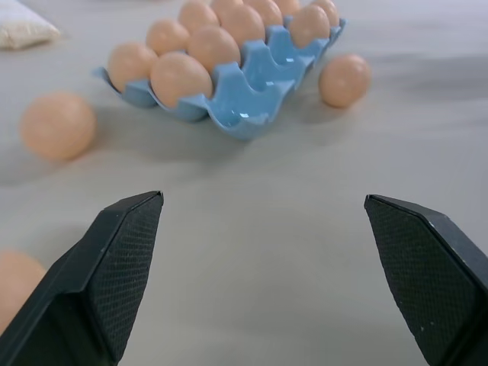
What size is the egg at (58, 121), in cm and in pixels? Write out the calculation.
True size ≈ 4.2 cm
Edge pixels: (58, 92), (58, 160)
Apparent size = 160 - 92 = 68 px
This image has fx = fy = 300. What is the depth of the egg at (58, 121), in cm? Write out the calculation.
Depth = focal length × true size / apparent size = 300 × 4.2 / 68 = 18.5 cm
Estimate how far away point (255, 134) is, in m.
0.204
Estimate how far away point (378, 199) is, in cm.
9.7
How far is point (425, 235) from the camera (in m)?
0.071
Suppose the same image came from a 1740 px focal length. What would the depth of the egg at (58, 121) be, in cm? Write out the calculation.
Depth = focal length × true size / apparent size = 1740 × 4.2 / 68 = 107.5 cm
